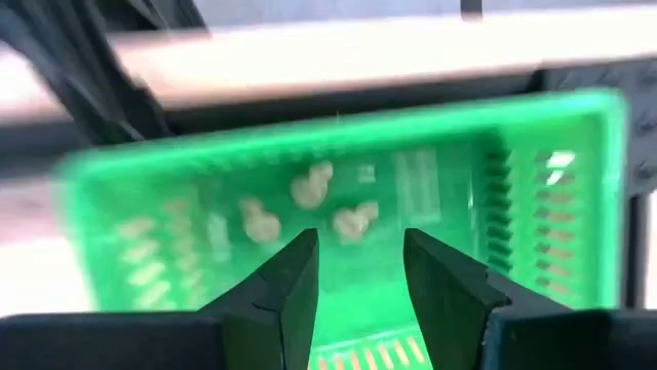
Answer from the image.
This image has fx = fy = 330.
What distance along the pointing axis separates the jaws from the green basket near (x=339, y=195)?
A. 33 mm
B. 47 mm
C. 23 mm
A
